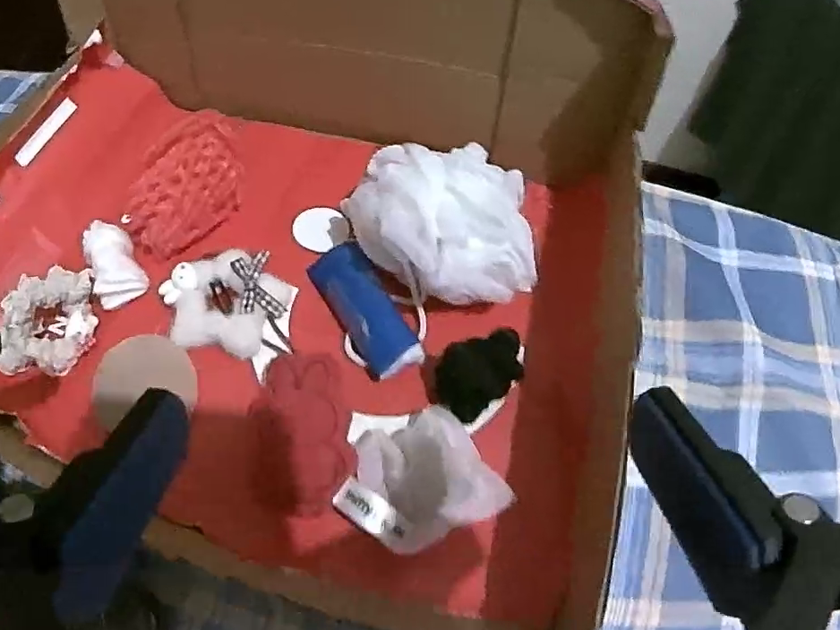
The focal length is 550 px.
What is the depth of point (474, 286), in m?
0.245
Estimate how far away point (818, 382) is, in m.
0.242
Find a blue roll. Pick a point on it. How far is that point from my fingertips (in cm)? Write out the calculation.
Where the fingertips would meet: at (410, 389), depth ≈ 12.9 cm
Blue roll: at (347, 280), depth ≈ 26.1 cm
Forward = object depth − fingertip depth = 26.1 − 12.9 = 13.2 cm
Right of the fingertips ≈ -2.9 cm
Down from the fingertips ≈ -1.6 cm
Straight-line distance = √(forward² + right² + down²) = √(13.2² + (-2.9)² + (-1.6)²) = 13.6 cm
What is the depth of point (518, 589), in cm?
18.2
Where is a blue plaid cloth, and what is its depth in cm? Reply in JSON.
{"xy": [795, 345], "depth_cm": 25.8}
